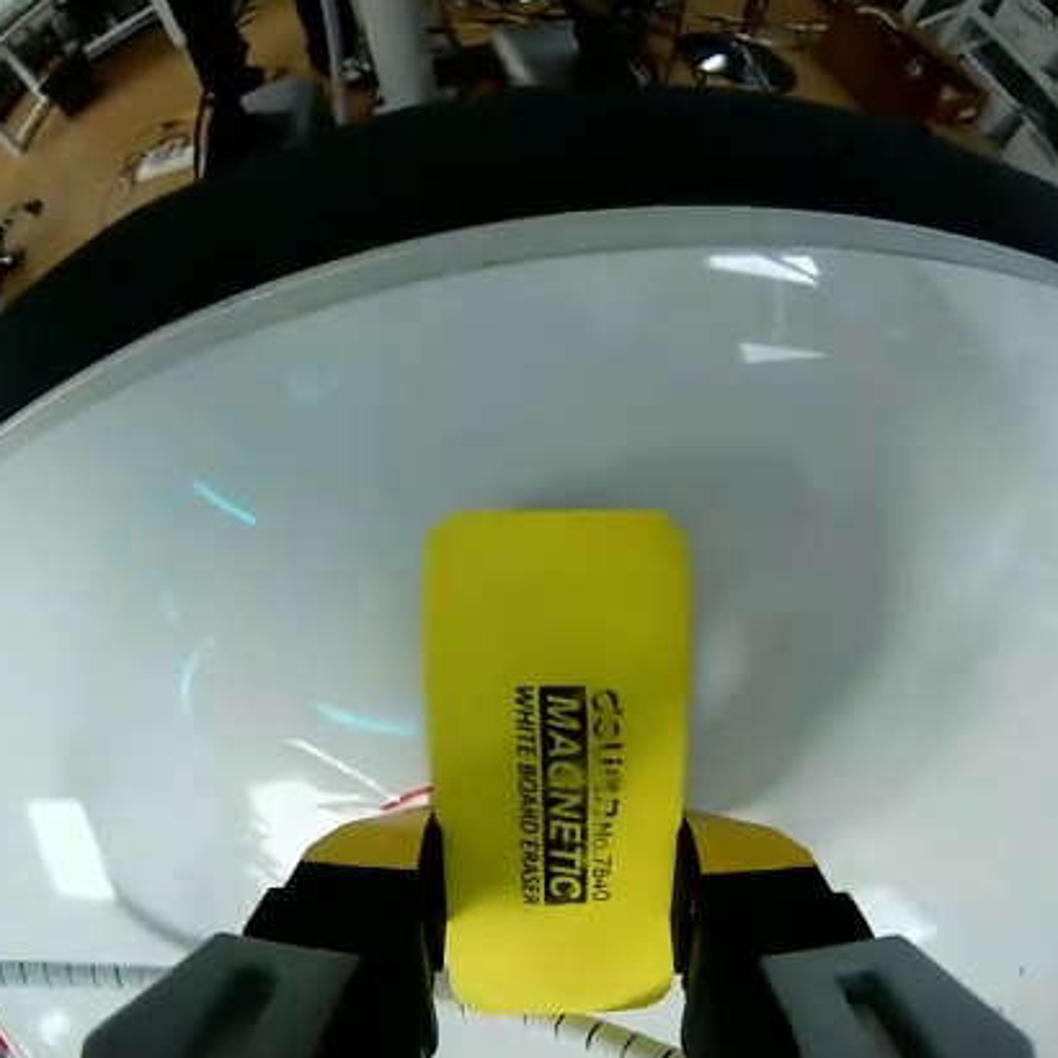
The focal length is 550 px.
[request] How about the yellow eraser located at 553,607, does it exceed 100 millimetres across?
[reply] No.
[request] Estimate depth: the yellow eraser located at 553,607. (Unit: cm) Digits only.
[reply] 9.1
